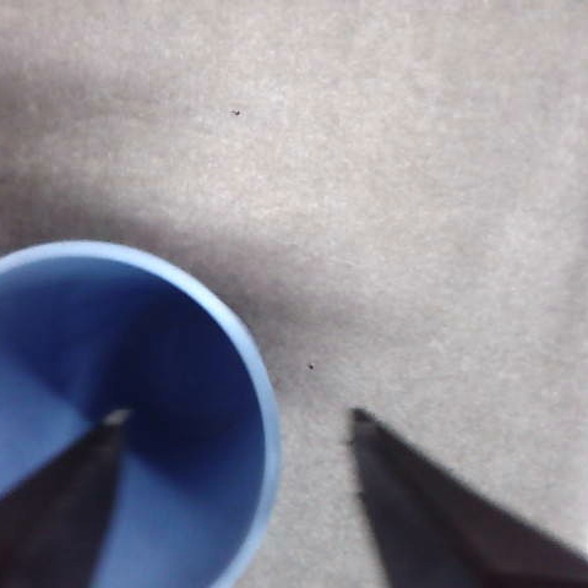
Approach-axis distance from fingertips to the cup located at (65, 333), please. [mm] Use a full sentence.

For the fingertips to be even with the cup located at (65, 333), the arm must advance 58 mm.

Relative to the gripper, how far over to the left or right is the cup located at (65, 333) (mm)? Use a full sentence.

Seen from the wrist camera, the cup located at (65, 333) is offset from the fingertips by 56 mm to the left.

